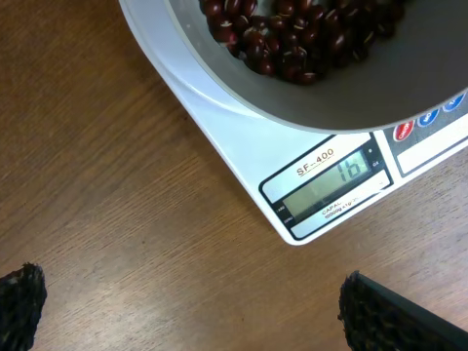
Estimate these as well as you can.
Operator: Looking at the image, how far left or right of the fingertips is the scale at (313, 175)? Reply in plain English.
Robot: Roughly 0.066 metres right for the scale.
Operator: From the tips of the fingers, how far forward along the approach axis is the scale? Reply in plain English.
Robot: Roughly 0.091 metres.
